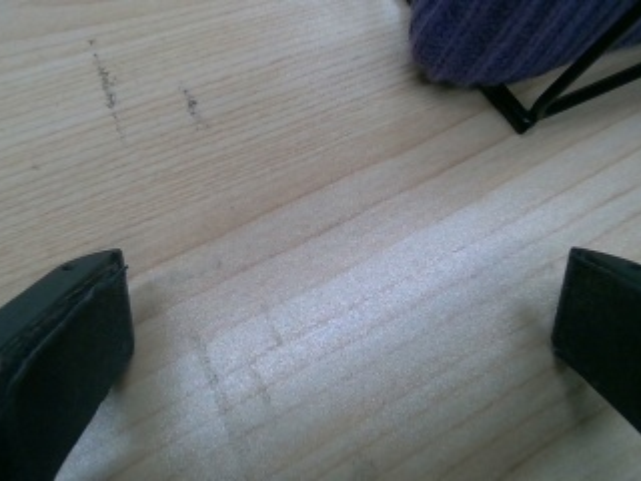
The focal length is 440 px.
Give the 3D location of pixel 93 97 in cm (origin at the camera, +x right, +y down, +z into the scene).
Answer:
(-6.7, -4.2, 12.4)

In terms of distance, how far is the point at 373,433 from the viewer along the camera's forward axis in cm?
9.1

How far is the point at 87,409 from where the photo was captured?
0.071 metres

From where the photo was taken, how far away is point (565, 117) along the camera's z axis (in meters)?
0.126

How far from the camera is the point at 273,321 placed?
100 millimetres

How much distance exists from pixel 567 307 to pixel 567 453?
0.107 ft

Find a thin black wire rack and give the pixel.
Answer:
(521,117)

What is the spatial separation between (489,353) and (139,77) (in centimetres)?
12.2

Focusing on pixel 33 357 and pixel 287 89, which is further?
pixel 287 89

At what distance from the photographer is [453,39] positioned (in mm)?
109

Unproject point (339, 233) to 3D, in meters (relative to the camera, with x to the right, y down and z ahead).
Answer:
(0.005, -0.002, 0.109)

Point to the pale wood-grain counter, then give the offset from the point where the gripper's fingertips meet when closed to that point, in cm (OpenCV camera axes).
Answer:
(293, 201), offset (-1.0, -1.8, -0.1)

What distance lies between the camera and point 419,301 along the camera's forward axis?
0.103 meters

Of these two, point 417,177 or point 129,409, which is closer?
point 129,409

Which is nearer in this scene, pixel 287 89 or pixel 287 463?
pixel 287 463

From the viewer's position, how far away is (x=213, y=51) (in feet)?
0.433

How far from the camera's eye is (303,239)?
10.8 cm

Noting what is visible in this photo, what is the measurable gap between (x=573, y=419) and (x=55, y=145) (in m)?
0.145

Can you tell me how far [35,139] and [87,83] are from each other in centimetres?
2.3
